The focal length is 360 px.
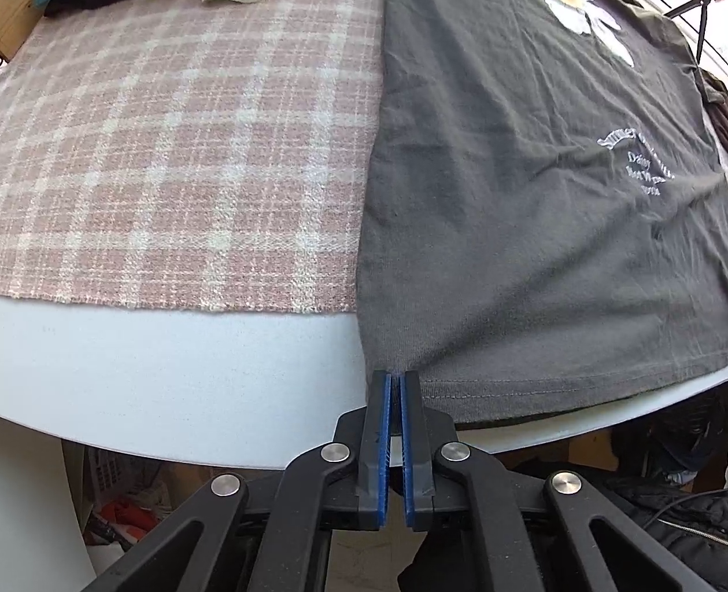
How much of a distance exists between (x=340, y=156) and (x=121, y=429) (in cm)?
19.1

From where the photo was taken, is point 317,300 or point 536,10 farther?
point 536,10

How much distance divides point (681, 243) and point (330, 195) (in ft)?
0.962

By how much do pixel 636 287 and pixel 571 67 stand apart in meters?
0.201

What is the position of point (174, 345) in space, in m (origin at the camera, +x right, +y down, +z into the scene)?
(-0.095, 0.025, 0.157)

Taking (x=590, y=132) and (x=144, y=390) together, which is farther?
(x=590, y=132)

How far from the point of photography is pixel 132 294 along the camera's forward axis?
0.515 feet

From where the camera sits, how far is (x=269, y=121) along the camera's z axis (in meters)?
0.182

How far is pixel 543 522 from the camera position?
60 mm

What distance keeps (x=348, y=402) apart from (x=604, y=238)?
0.630 ft

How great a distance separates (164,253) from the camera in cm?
16.3

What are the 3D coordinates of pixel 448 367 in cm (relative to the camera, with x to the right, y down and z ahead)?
(4.0, 3.5, 16.5)

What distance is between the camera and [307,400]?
0.536ft

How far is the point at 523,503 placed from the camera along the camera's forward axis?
64mm

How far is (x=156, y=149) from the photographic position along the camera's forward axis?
170 mm

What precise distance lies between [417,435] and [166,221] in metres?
0.161

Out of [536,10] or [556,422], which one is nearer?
[556,422]

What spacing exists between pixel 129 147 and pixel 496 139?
0.228 metres

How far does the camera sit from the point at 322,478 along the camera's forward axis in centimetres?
7.2

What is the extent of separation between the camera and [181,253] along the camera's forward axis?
0.164 m

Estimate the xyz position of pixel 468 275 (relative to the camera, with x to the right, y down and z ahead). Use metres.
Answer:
(0.052, -0.010, 0.172)
